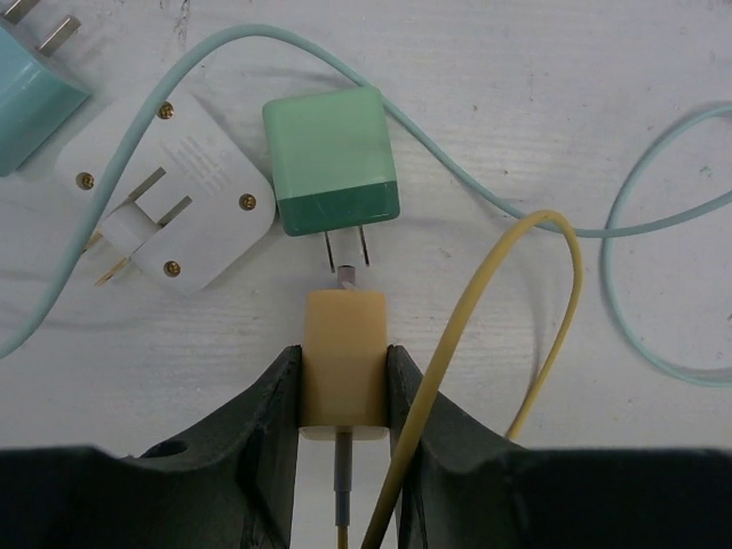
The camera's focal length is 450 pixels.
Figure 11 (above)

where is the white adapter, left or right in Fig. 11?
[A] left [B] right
[A] left

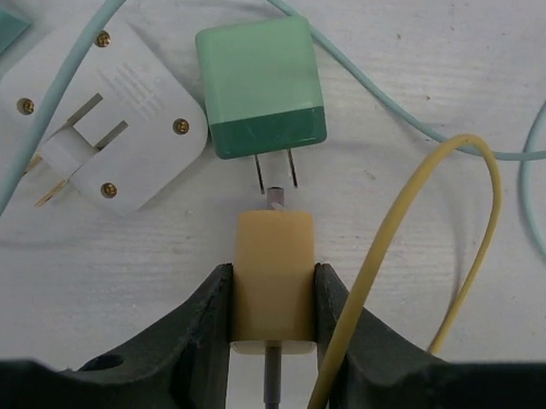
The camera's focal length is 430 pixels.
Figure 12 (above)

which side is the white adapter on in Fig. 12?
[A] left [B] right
[A] left

